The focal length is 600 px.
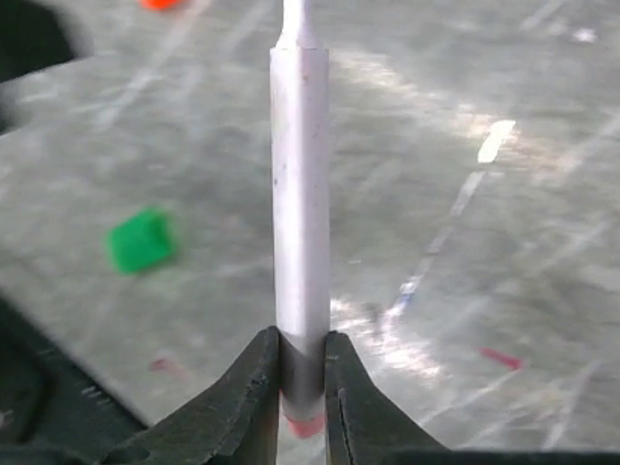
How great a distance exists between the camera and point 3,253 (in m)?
0.36

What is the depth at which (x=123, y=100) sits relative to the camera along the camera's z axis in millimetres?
331

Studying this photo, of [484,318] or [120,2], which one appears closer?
[484,318]

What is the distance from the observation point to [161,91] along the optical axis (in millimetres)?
319

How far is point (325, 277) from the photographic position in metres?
0.14

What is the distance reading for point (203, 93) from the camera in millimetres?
308

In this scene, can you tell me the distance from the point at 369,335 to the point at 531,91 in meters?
0.12

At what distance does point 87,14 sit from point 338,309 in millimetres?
225

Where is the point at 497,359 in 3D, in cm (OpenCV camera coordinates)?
(7.6, 5.1, 23.5)

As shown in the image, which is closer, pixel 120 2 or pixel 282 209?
pixel 282 209

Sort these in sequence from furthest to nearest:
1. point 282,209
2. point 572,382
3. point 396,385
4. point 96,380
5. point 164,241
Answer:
point 96,380, point 164,241, point 396,385, point 572,382, point 282,209

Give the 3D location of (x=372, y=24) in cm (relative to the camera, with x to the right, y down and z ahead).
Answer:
(2.8, -9.2, 27.1)

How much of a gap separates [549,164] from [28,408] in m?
0.30

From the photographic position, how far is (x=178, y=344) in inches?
11.93

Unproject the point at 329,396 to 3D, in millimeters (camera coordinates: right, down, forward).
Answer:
(3, 28, 101)

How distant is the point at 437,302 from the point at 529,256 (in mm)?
42

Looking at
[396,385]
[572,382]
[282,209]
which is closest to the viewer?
[282,209]

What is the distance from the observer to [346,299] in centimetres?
26.6

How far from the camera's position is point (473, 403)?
0.781 ft

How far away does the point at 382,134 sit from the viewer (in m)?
0.27

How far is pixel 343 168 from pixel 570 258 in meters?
0.10

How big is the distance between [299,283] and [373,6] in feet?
0.59

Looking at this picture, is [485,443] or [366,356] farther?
[366,356]
